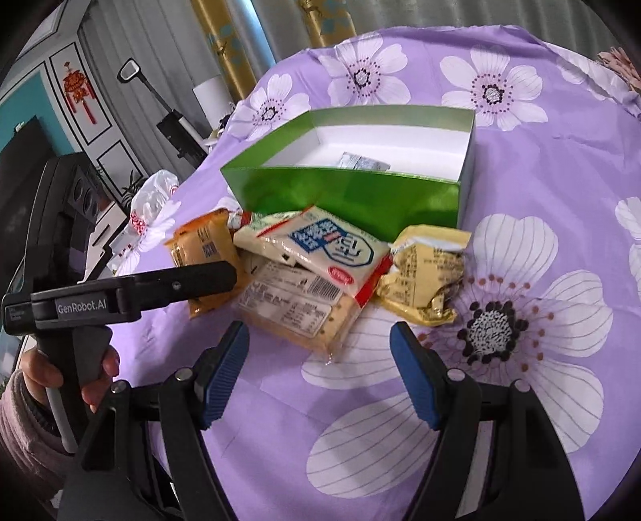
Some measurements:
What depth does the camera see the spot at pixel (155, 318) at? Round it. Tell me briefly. 24 cm from the camera.
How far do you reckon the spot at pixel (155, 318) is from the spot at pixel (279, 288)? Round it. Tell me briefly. Estimated: 18 cm.
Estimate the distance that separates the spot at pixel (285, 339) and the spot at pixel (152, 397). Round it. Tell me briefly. Approximately 12 cm.
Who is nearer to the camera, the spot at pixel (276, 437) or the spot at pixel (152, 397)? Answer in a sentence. It looks like the spot at pixel (152, 397) is nearer.
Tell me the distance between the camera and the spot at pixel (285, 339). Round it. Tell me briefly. Somewhere near 18 cm.
